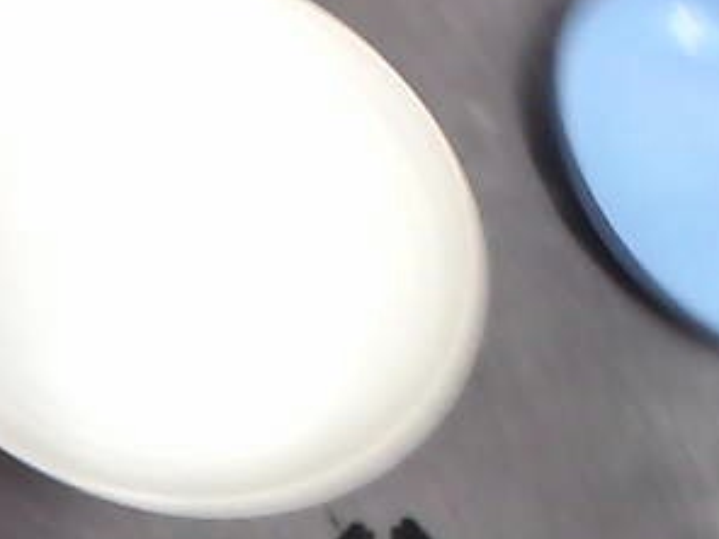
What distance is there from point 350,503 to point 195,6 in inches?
7.31

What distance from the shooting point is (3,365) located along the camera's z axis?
1.063 feet

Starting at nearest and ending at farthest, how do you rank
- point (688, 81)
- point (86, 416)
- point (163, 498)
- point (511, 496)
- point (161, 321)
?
point (163, 498), point (86, 416), point (161, 321), point (511, 496), point (688, 81)

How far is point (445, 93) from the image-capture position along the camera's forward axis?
0.458 m

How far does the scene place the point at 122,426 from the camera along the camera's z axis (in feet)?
1.095

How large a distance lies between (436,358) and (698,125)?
0.696ft

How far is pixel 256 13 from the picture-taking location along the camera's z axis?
0.410 meters

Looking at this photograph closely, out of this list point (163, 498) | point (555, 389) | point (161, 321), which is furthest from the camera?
point (555, 389)

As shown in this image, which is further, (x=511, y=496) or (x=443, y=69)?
(x=443, y=69)

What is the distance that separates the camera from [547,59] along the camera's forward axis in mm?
494

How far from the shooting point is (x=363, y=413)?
0.360 metres

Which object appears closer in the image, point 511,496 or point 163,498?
point 163,498

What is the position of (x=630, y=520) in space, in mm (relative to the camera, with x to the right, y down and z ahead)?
(99, 92, 401)

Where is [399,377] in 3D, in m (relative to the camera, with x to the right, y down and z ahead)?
(0.014, 0.037, 0.371)

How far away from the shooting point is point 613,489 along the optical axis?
404 millimetres

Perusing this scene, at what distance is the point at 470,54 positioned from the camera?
0.474m

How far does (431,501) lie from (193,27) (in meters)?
0.189

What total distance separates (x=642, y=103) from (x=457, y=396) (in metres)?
0.185

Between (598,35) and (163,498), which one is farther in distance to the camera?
(598,35)

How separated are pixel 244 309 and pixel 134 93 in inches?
3.43

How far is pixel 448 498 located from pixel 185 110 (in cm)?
16.5

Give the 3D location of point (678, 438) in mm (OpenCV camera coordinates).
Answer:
(125, 66, 428)

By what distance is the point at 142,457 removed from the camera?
328 mm
